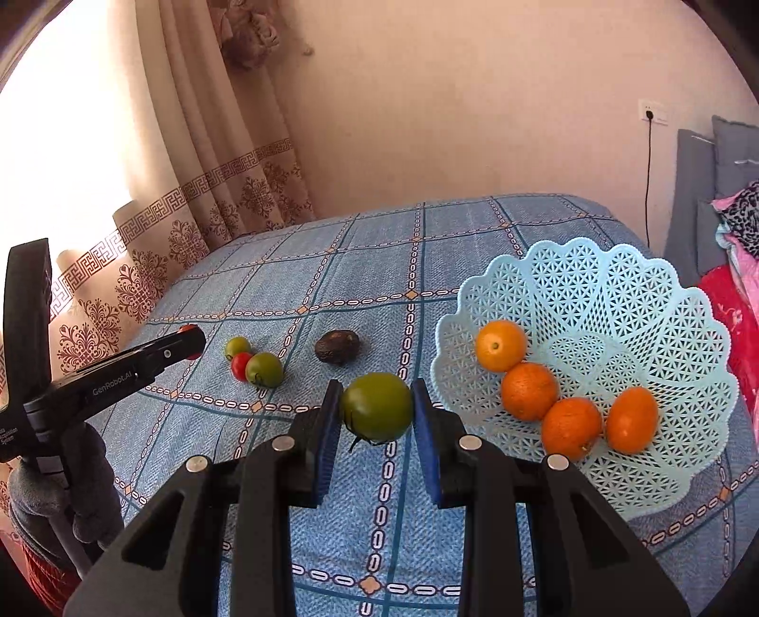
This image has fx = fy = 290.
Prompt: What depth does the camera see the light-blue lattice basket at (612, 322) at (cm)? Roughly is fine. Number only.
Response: 19

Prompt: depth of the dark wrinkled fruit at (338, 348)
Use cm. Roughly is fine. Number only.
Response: 24

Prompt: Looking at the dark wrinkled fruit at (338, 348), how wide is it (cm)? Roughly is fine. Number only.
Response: 4

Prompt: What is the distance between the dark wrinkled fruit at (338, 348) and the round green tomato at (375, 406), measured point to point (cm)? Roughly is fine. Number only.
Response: 14

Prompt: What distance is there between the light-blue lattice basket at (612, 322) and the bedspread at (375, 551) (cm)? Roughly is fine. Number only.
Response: 25

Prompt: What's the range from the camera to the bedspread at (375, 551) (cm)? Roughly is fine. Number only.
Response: 13

